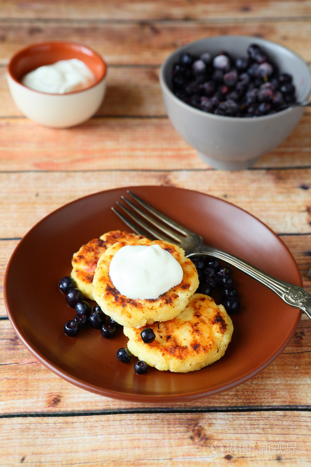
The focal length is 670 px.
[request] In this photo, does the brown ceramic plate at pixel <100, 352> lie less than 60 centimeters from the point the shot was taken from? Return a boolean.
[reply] true
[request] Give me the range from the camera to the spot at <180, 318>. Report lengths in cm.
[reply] 45.3
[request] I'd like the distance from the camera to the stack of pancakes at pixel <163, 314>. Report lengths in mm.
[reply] 440
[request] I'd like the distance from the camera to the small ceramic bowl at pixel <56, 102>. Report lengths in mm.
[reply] 623
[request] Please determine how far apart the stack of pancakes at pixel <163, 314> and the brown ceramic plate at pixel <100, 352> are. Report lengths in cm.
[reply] 5.1
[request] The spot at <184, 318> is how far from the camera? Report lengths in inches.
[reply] 17.8
